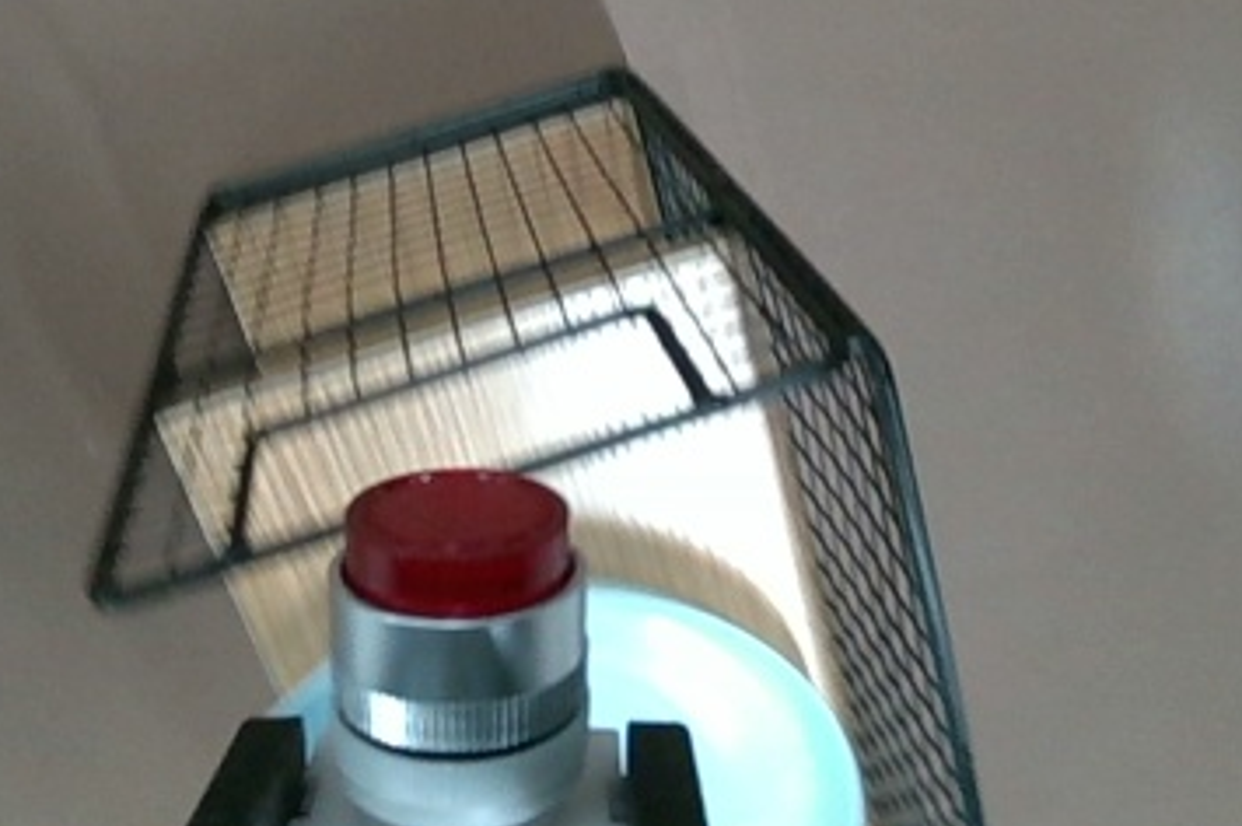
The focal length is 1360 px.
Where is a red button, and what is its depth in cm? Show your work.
Location: (446, 544)
Opposite edges: (348, 544), (572, 544)
Size in pixels = 572 - 348 = 224 px
Actual size: about 2.3 cm
Distance = focal length * actual size / size in pixels = 1360 * 2.3 / 224 = 14.0 cm
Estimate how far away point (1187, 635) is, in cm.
60.9
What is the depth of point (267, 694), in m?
0.56
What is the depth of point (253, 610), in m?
0.36
